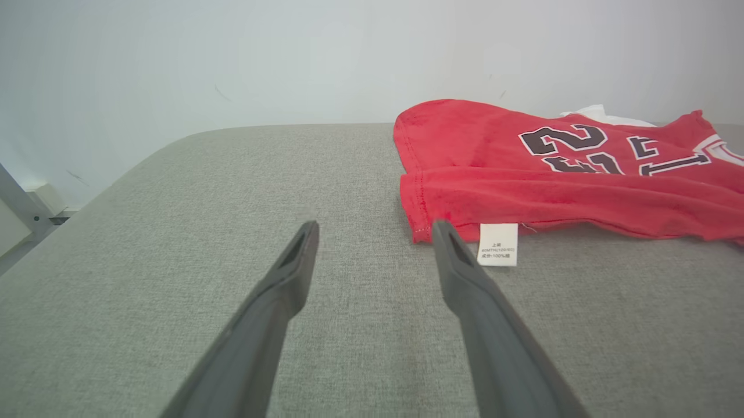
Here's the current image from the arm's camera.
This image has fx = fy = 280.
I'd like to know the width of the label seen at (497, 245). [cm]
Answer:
2.5 centimetres
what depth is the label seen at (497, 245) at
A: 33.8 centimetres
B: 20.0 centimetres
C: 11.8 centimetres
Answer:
B
